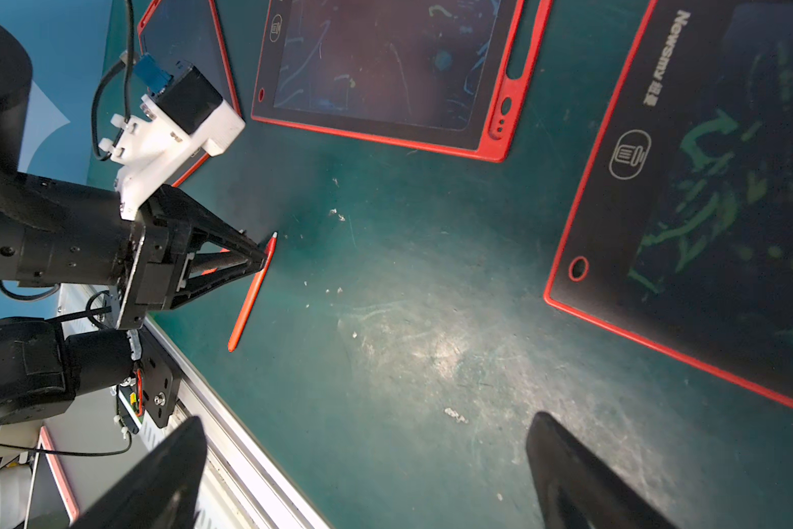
- Robot, how far are your fingertips from the round bin icon located at (630, 154)? Use a full sentence.
- The round bin icon located at (630, 154) sits 16.2 cm from the gripper's fingertips.
- Checking alignment with the tablet located at (716, 196): does the arm go left or right? Use a full sentence.
- Aligning the TCP with the tablet located at (716, 196) requires a shift to the right.
- Give the along-axis distance from the fingertip plane to the tablet located at (716, 196). Use a full sentence.
- The approach-axis offset between the TCP and the tablet located at (716, 196) is 7.3 cm.
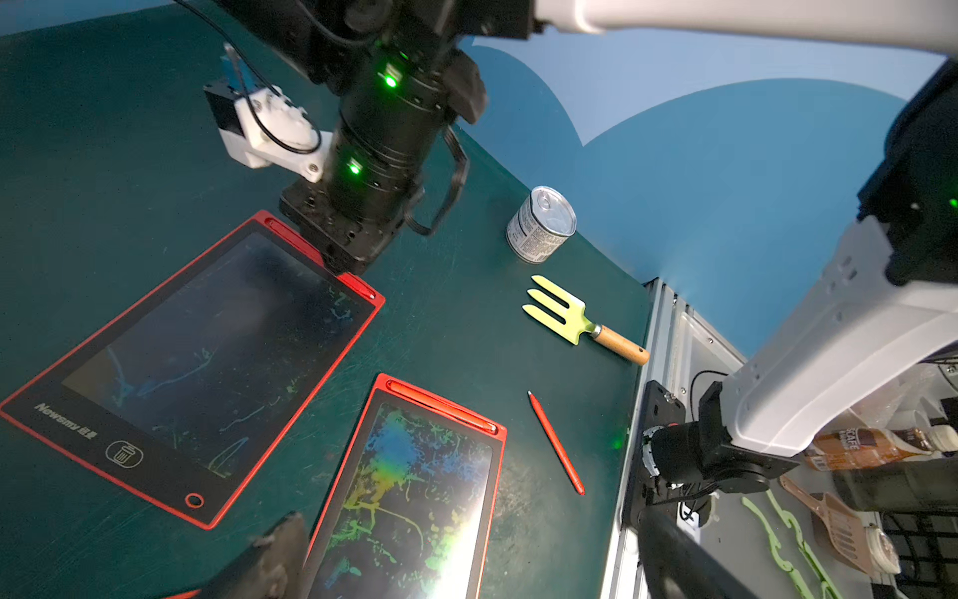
- Robot, how far are your fingertips from the labelled metal can? Use a full sentence.
- The labelled metal can sits 36.5 cm from the gripper's fingertips.
- Checking alignment with the yellow-green fork: does the arm go left or right? Use a full sentence.
- Aligning the TCP with the yellow-green fork requires a shift to the right.
- Give the along-axis distance from the fingertip plane to the yellow-green fork. Use a full sentence.
- The approach-axis offset between the TCP and the yellow-green fork is 33.9 cm.
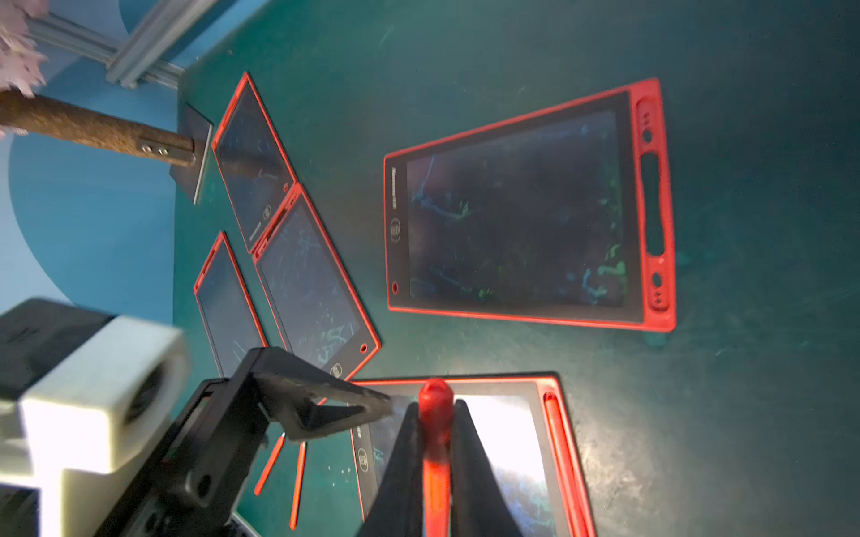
- Robot, how far are your fingertips from the red stylus? Use a full sentence.
- The red stylus sits 0.6 cm from the gripper's fingertips.
- Checking alignment with the writing tablet: does the arm go left or right? Use a full sentence.
- Aligning the TCP with the writing tablet requires a shift to the right.
- Give the along-axis distance from the fingertip plane to the writing tablet. Use a full sentence.
- The approach-axis offset between the TCP and the writing tablet is 15.4 cm.
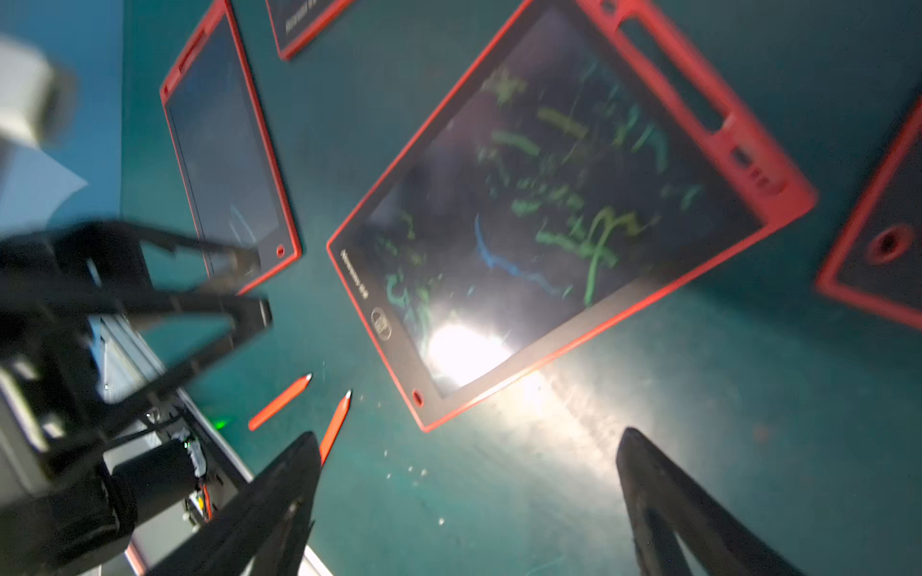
- Robot, how far are your fingertips from the scribbled tablet located at (549, 209)? Use a full sentence.
- The scribbled tablet located at (549, 209) sits 11.5 cm from the gripper's fingertips.
